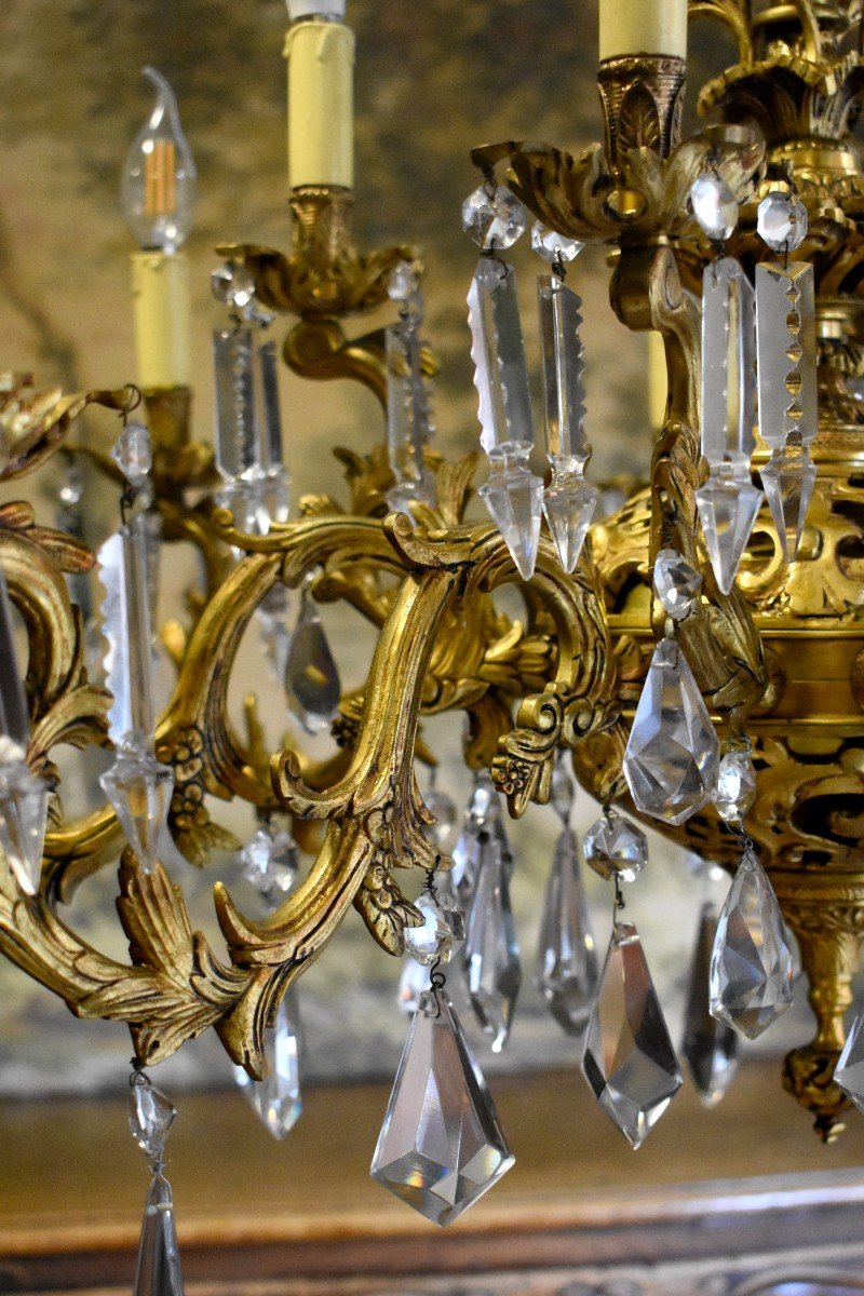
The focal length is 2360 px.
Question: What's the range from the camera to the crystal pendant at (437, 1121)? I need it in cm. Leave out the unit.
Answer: 78.8

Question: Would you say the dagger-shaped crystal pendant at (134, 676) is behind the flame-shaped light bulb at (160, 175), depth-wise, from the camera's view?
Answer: no

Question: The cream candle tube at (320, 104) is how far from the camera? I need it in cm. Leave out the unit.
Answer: 102.8

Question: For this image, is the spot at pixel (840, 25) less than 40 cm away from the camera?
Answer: no

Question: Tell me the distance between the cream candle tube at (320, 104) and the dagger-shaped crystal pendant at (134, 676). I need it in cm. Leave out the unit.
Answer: 36.6

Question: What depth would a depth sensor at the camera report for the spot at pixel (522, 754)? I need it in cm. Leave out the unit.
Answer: 80.7

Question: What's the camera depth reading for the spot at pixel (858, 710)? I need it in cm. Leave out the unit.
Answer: 86.8

